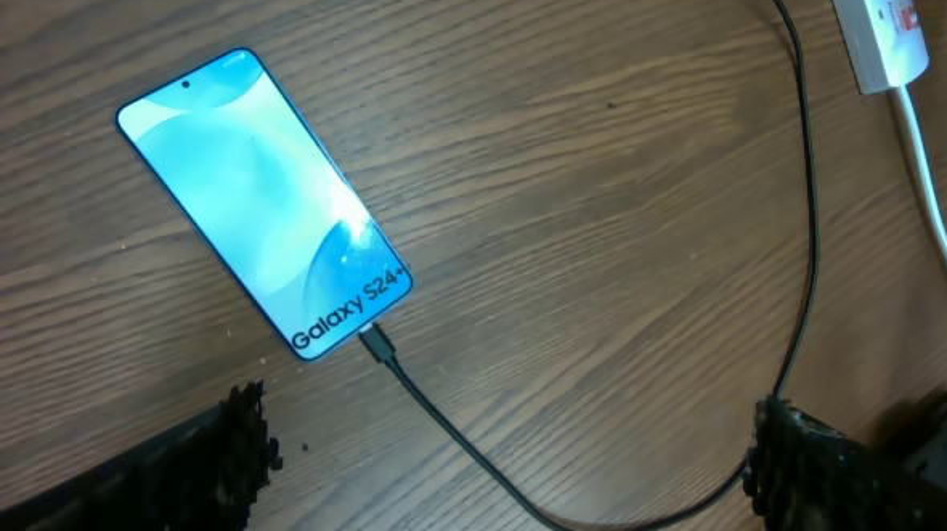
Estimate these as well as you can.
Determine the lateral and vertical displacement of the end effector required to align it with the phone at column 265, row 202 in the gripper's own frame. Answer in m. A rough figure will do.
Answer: 0.13 meters to the left, 0.03 meters down
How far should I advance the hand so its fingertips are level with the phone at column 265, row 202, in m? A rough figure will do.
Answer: 0.18 meters
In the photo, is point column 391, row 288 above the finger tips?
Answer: yes
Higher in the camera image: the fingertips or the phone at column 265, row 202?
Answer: the phone at column 265, row 202
